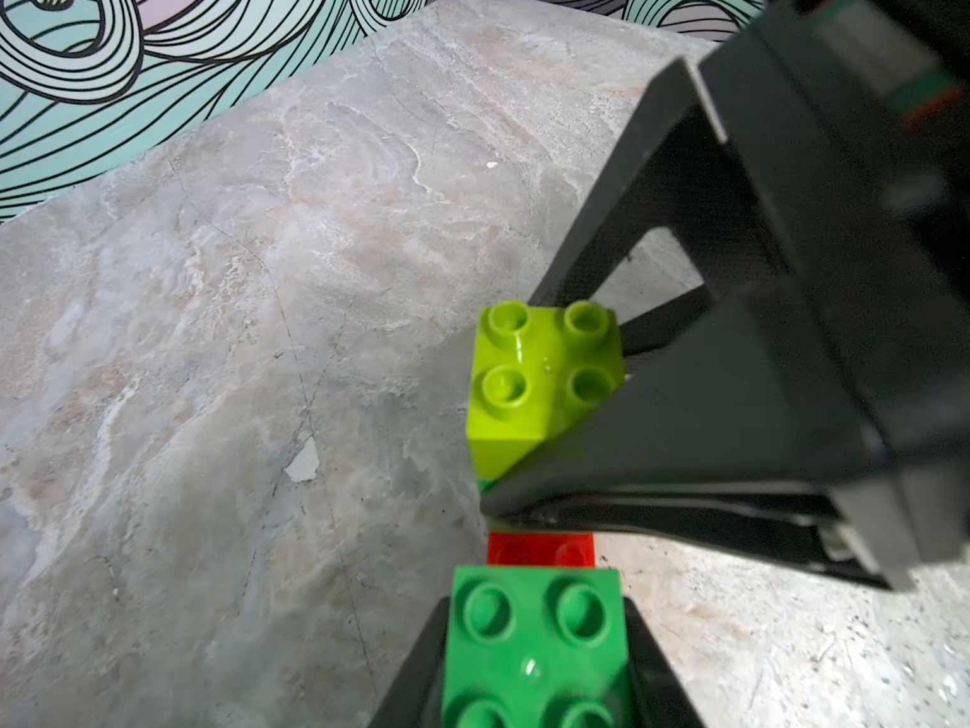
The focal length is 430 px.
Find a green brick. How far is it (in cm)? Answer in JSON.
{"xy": [535, 643], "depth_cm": 6.9}
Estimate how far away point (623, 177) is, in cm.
8.1
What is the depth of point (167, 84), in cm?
38.3
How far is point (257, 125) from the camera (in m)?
0.374
